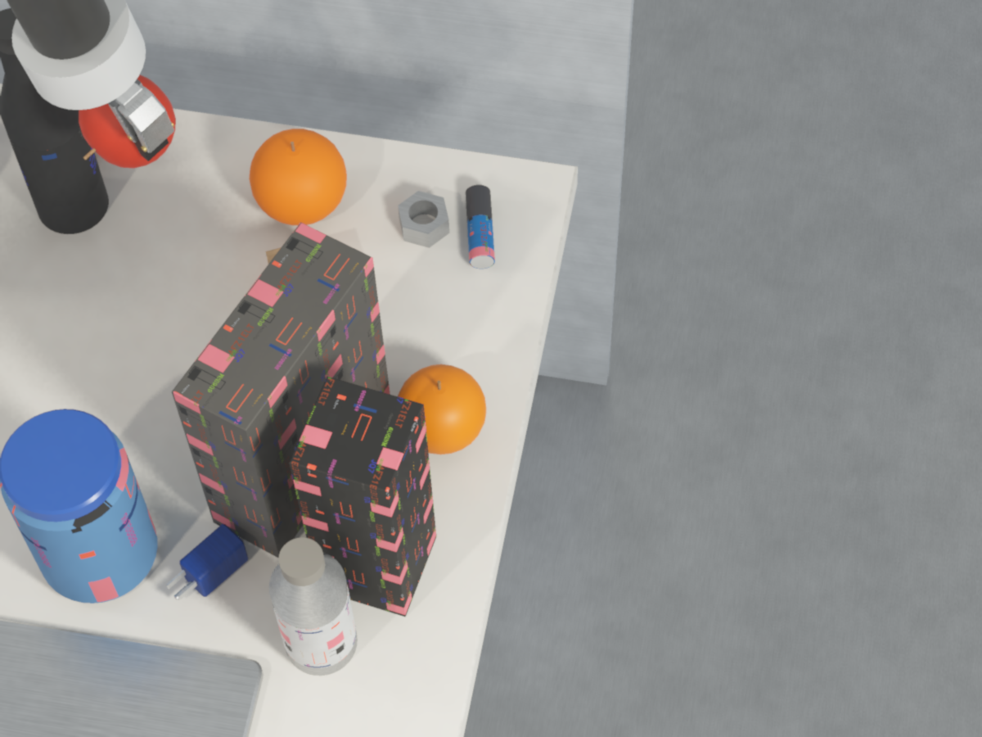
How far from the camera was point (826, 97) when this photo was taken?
8.888ft

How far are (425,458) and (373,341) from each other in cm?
12.7

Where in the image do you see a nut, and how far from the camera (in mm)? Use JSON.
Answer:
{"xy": [424, 207], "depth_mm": 1628}

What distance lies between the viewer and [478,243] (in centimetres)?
159.6

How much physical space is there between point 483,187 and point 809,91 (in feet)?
3.94

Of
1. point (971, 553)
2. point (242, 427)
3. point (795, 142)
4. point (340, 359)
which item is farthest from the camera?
point (795, 142)

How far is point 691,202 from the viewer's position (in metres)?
2.62

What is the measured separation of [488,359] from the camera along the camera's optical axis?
1.56 metres

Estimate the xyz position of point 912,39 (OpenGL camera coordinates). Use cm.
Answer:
(59.1, 46.0, -275.7)

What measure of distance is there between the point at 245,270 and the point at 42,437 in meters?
0.30

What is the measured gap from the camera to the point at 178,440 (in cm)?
153.3

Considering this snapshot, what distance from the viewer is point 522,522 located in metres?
2.39

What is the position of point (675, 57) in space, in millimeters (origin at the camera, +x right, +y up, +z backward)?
(258, 433, -2748)

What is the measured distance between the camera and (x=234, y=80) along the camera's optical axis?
2.08 m

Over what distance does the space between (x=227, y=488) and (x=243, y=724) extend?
0.552 ft

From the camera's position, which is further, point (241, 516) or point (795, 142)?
point (795, 142)

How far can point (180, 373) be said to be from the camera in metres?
1.56

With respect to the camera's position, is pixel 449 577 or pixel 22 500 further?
pixel 449 577
